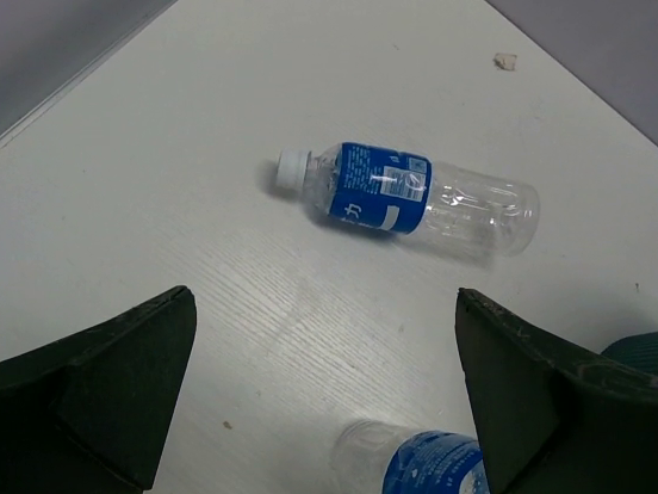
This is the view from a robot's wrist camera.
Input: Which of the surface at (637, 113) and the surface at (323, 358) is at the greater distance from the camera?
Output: The surface at (637, 113).
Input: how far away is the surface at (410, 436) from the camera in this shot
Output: Approximately 26.7 cm.
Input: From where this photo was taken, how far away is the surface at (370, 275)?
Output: Approximately 38.6 cm.
